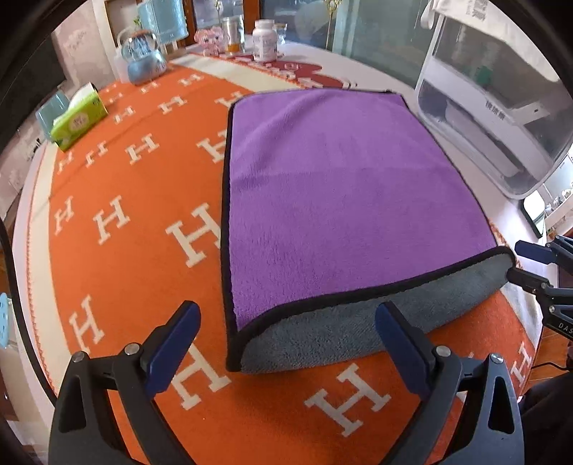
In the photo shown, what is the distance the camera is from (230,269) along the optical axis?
0.156m

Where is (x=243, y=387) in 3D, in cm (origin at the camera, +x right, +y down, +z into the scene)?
(-2.8, 9.9, 12.4)

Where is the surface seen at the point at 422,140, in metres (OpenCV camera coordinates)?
(0.191, -0.142, 0.239)

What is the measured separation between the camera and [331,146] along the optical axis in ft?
0.707

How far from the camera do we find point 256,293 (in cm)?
14.9

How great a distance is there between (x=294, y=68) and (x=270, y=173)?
325 mm

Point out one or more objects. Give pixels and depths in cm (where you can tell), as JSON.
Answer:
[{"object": "white plastic box", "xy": [494, 107]}, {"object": "orange H-patterned cloth", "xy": [143, 286], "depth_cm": 15.2}, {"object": "green tissue box", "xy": [81, 120]}]

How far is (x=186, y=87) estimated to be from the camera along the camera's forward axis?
0.306m

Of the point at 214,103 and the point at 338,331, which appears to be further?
the point at 214,103

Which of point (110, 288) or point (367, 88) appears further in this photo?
point (367, 88)

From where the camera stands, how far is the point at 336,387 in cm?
12.4

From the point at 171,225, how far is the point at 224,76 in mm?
332

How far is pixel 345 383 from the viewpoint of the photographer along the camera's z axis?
0.412 feet

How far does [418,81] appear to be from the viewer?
22.7 cm

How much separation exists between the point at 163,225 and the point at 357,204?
0.569ft

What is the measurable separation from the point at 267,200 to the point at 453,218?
0.192 m

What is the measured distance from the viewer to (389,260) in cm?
16.1

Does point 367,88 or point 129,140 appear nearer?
point 129,140
